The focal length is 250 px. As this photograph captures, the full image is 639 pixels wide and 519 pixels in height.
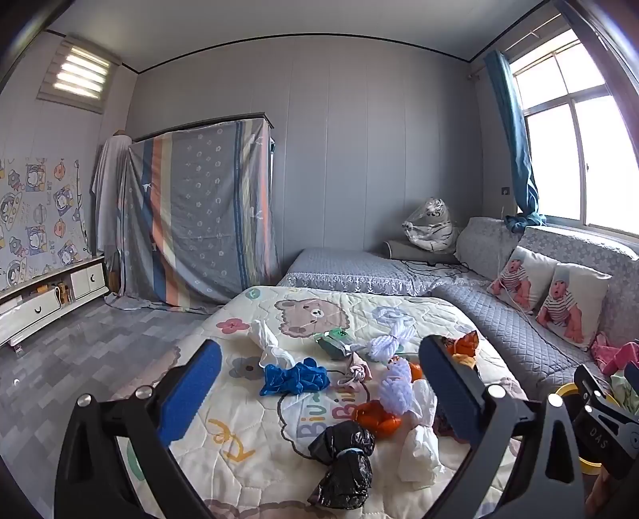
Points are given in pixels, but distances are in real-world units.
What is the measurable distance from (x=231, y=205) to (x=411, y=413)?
1.90 meters

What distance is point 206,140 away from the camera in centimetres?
168.8

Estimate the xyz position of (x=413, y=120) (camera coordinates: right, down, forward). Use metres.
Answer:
(0.976, -1.572, 2.061)

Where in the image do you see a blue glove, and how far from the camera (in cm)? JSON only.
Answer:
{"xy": [296, 377], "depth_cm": 36.2}

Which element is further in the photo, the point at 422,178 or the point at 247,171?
the point at 422,178

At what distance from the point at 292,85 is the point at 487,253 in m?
2.45

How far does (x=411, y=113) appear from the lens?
204.3cm

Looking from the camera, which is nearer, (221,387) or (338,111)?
(221,387)

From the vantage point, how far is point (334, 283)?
147.6 cm

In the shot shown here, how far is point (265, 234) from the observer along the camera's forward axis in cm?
191.8

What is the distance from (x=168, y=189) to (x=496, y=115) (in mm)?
3328

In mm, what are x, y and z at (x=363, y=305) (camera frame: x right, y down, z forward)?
(130, 101, 729)

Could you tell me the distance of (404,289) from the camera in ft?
4.80

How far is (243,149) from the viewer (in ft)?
5.63

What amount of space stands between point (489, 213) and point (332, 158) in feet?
5.77

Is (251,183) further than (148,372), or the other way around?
(251,183)

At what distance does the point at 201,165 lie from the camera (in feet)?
5.72

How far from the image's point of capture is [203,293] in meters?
1.96
